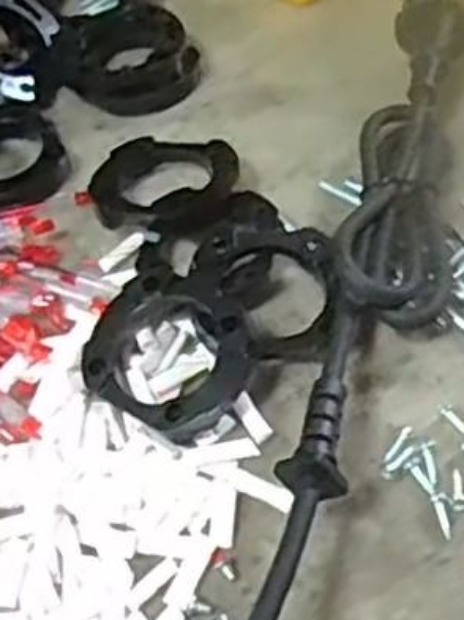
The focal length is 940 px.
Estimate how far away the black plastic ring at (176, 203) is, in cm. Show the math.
Endpoints: (90, 181), (233, 188)
True size ≈ 5.6 cm
Size in pixels = √((233 − 90)² + (188 − 181)²) = 143 px
Depth = focal length × true size / size in pixels = 940 × 5.6 / 143 = 36.8 cm
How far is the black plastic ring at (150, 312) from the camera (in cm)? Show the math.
Endpoints: (103, 312), (241, 393)
True size ≈ 5.4 cm
Size in pixels = √((241 − 103)² + (393 − 312)²) = 160 px
Depth = focal length × true size / size in pixels = 940 × 5.4 / 160 = 31.7 cm
